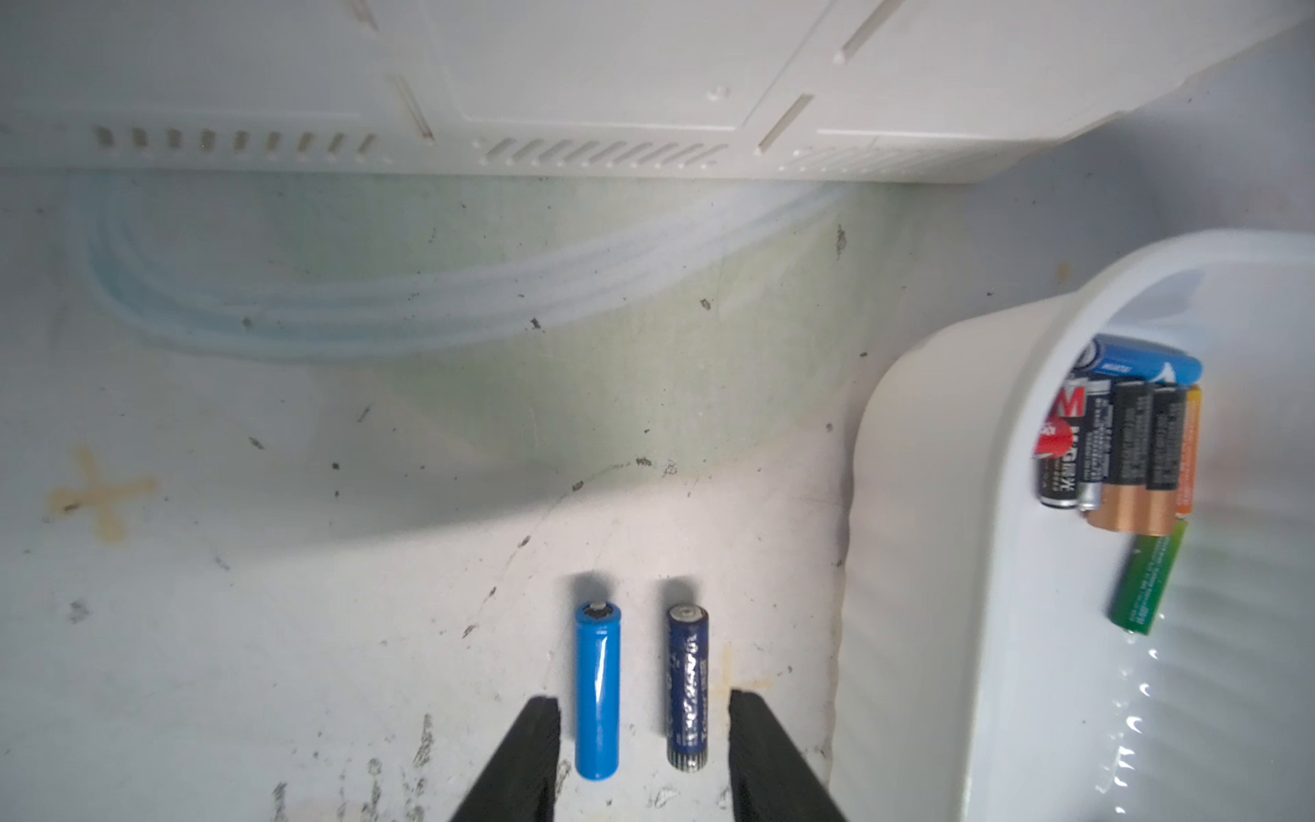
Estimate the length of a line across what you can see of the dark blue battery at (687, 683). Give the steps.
True size: about 5.0 cm
Opposite edges: (687, 604), (687, 770)
Size in the image = 770 - 604 = 166 px
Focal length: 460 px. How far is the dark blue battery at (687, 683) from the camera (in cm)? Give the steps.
Distance = focal length * true size / size in the image = 460 * 5.0 / 166 = 13.9 cm
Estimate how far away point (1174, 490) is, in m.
0.158
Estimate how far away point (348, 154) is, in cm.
10.7
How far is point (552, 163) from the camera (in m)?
0.117
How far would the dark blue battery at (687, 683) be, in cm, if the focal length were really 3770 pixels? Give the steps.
Distance = focal length * true size / size in the image = 3770 * 5.0 / 166 = 113.6 cm
